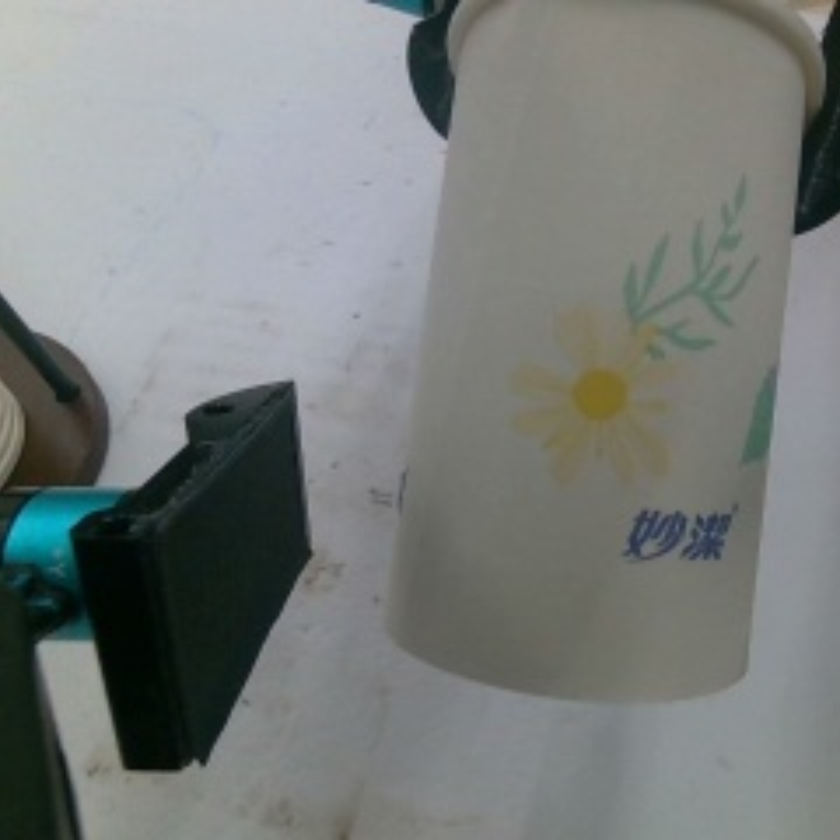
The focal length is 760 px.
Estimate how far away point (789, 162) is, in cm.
8.1
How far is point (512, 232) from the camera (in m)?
0.072
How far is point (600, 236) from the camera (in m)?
0.070
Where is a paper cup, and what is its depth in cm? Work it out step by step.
Position in the image: (572, 589)
Endpoints: (426, 324), (774, 360)
Size in pixels = √((774 - 426)² + (360 - 324)²) = 350 px
Actual size ≈ 3.7 cm
Depth = focal length × actual size / size in pixels = 760 × 3.7 / 350 = 8.0 cm
